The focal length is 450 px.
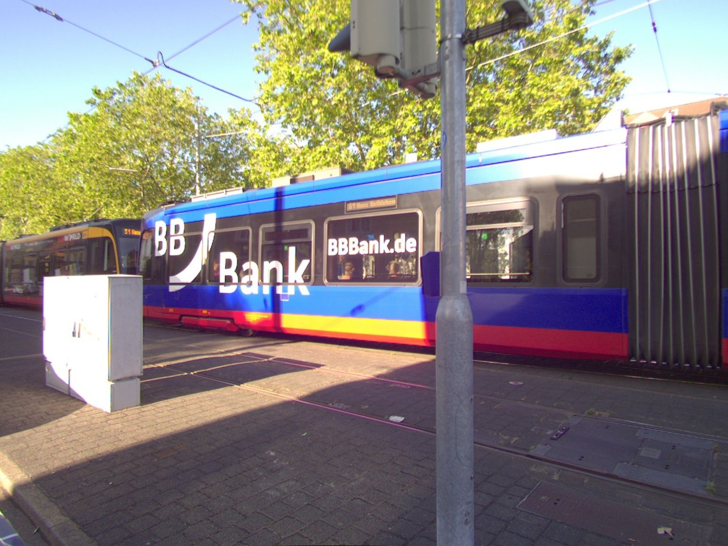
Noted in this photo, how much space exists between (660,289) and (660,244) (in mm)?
534

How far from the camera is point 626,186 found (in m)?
5.97

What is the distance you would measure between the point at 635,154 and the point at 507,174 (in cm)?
157

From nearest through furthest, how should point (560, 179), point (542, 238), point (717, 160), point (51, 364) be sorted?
point (717, 160), point (560, 179), point (51, 364), point (542, 238)

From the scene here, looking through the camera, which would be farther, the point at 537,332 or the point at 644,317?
the point at 537,332

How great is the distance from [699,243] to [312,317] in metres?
5.99

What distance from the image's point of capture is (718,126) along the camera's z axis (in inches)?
227

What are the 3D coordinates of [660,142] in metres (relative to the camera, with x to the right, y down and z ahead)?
(3.66, -1.57, 5.90)

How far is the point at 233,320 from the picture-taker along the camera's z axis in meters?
10.4

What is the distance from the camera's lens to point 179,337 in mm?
10432

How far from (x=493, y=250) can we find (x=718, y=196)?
11.5ft

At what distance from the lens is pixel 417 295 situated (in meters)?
7.59

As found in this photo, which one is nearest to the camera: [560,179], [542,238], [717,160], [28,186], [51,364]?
[717,160]

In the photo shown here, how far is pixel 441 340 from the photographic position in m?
7.42

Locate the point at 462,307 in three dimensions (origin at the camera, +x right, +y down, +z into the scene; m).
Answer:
(1.51, 0.52, 7.17)

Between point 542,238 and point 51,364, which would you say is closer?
point 51,364

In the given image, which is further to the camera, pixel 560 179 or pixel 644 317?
pixel 560 179

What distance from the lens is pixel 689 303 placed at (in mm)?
5800

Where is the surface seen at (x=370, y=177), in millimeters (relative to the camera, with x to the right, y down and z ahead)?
(104, -1663, 8139)

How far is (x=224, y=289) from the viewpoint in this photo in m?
10.2

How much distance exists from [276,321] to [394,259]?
305 cm

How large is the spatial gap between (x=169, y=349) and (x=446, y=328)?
5.38 m

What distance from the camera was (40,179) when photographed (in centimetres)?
3670
